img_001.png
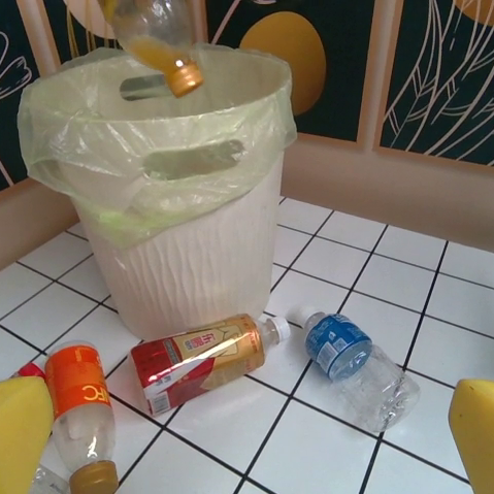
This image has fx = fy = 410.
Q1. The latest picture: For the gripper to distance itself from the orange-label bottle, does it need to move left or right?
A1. right

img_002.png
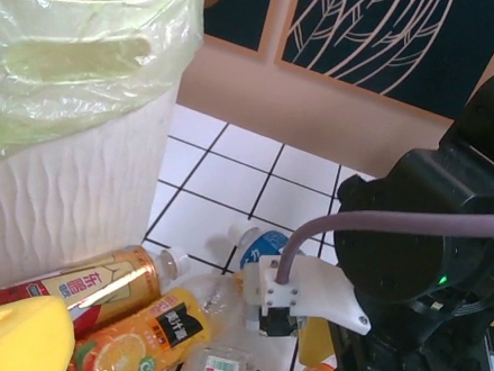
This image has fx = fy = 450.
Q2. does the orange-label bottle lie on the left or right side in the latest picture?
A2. left

